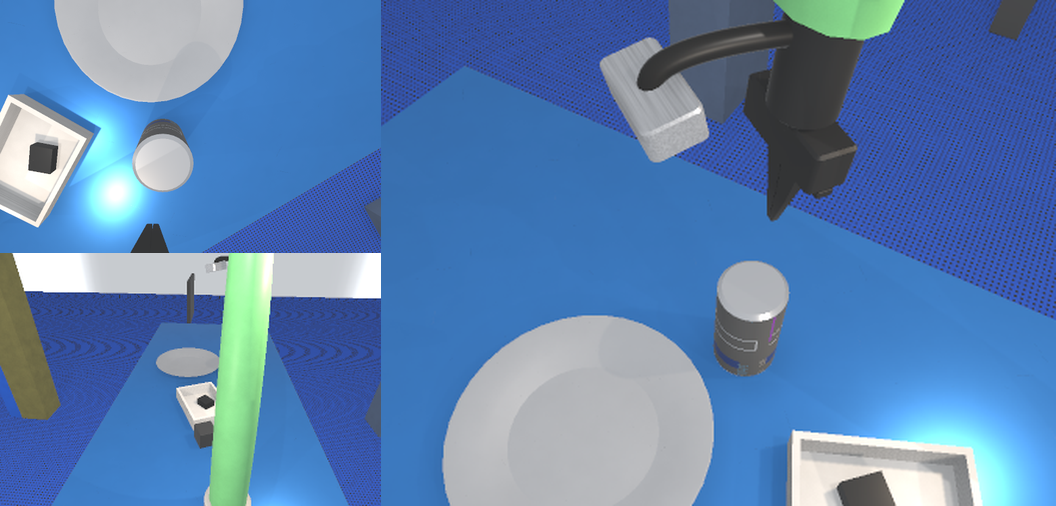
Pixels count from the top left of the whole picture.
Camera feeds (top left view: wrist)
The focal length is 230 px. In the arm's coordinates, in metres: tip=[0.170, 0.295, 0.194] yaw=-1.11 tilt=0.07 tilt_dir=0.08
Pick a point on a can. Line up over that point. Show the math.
Can: pixel (162, 156)
Going straight down, the gripper lands at: (157, 167)
Gap right in the image ≈ 0.006 m
Gap up in the image ≈ 0.012 m
Image right, in the arm's axes = (cos(yaw), sin(yaw)) = (cos(-1.11), sin(-1.11)) = (0.445, -0.896)
Image up, in the arm's axes = (-sin(yaw), cos(yaw)) = (0.896, 0.445)
Move = gap right · image right + gap up · image up = 0.006 · (0.445, -0.896) + 0.012 · (0.896, 0.445) = (0.013, 0.000) m
Target = tip + move = (0.170, 0.295) + (0.013, 0.000) = (0.183, 0.295) m
Distance to move = √(0.013² + 0.000²) = 0.013 m
Lined up already (within 0.02 m)? 0.013 < 0.02, so yes
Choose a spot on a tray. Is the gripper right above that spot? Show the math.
Tray: pixel (10, 159)
Going straight down, the gripper lands at: (157, 167)
Gap right in the image ≈ -0.237 m
Gap up in the image ≈ -0.028 m (measured in the arm's xy plane; from this camera angle, the point appears above the landing spot)
Image right, in the arm's axes = (cos(yaw), sin(yaw)) = (cos(-1.11), sin(-1.11)) = (0.445, -0.896)
Image up, in the arm's axes = (-sin(yaw), cos(yaw)) = (0.896, 0.445)
Move = gap right · image right + gap up · image up = -0.237 · (0.445, -0.896) + (-0.028) · (0.896, 0.445) = (-0.131, 0.200) m
Target = tip + move = (0.170, 0.295) + (-0.131, 0.200) = (0.039, 0.495) m
Distance to move = √((-0.131)² + 0.200²) = 0.239 m
Lined up (within 0.02 m)? 0.239 ≥ 0.02, so no
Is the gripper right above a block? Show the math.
Block: pixel (42, 158)
Going straight down, the gripper lands at: (157, 167)
Gap right in the image ≈ -0.174 m
Gap up in the image ≈ -0.020 m (measured in the arm's xy plane; from this camera angle, the point appears above the landing spot)
Image right, in the arm's axes = (cos(yaw), sin(yaw)) = (cos(-1.11), sin(-1.11)) = (0.445, -0.896)
Image up, in the arm's axes = (-sin(yaw), cos(yaw)) = (0.896, 0.445)
Move = gap right · image right + gap up · image up = -0.174 · (0.445, -0.896) + (-0.020) · (0.896, 0.445) = (-0.095, 0.147) m
Target = tip + move = (0.170, 0.295) + (-0.095, 0.147) = (0.075, 0.442) m
Distance to move = √((-0.095)² + 0.147²) = 0.175 m
Lined up (within 0.02 m)? 0.175 ≥ 0.02, so no
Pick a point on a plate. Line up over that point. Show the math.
Plate: pixel (149, 30)
Going straight down, the gripper lands at: (157, 167)
Gap right in the image ≈ -0.011 m
Gap up in the image ≈ 0.162 m
Image right, in the arm's axes = (cos(yaw), sin(yaw)) = (cos(-1.11), sin(-1.11)) = (0.445, -0.896)
Image up, in the arm's axes = (-sin(yaw), cos(yaw)) = (0.896, 0.445)
Move = gap right · image right + gap up · image up = -0.011 · (0.445, -0.896) + 0.162 · (0.896, 0.445) = (0.140, 0.082) m
Target = tip + move = (0.170, 0.295) + (0.140, 0.082) = (0.310, 0.377) m
Distance to move = √(0.140² + 0.082²) = 0.162 m
Lined up already (within 0.02 m)? 0.162 ≥ 0.02, so no
